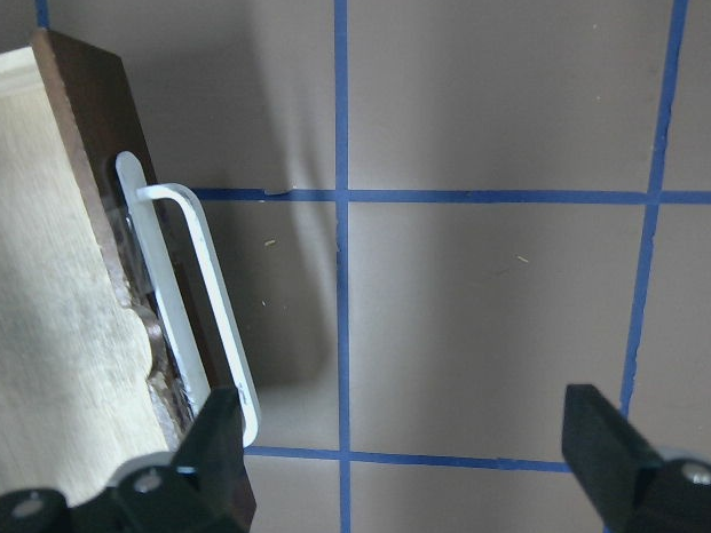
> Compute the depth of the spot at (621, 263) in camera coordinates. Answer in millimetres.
414
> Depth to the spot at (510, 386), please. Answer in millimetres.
450
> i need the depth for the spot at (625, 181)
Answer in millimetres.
399
